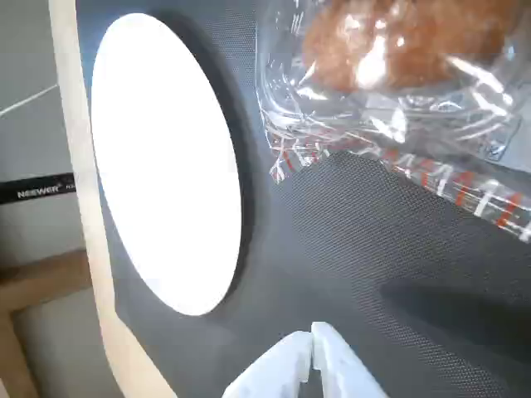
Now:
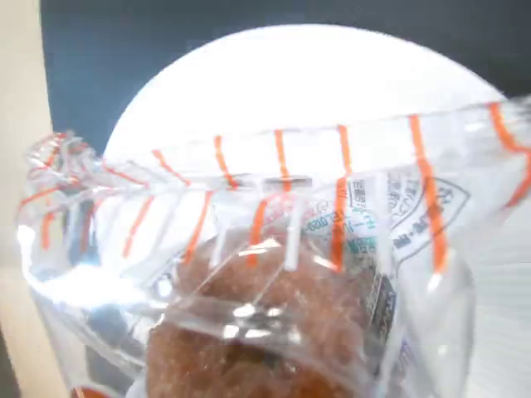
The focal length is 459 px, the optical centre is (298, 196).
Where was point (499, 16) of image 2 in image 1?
out of view
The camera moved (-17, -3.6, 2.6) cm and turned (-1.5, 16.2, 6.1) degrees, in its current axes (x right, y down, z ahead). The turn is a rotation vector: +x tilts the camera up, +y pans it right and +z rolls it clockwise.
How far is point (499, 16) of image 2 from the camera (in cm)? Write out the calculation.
Match in image 1: out of view, so can't triangulate
Estimated depth ≈ 12.1 cm
